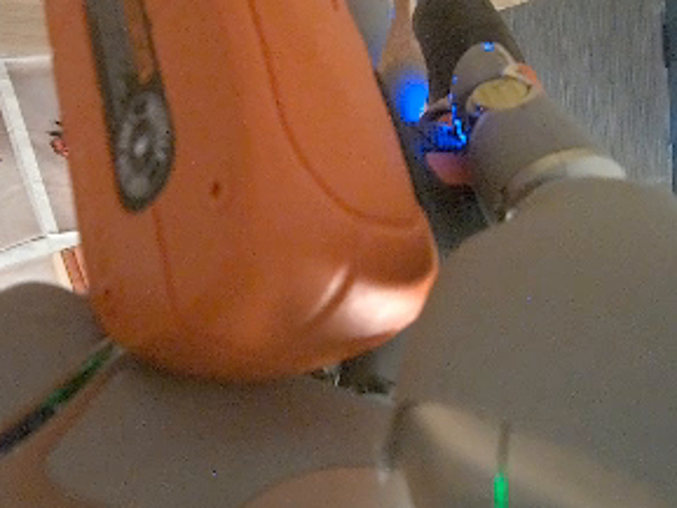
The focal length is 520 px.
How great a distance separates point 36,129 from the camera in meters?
0.596

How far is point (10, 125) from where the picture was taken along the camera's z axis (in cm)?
57.7

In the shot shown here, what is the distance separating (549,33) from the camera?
5.521ft

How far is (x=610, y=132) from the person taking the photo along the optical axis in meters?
1.691

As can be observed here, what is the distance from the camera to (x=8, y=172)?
574 mm

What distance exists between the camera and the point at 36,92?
0.596m
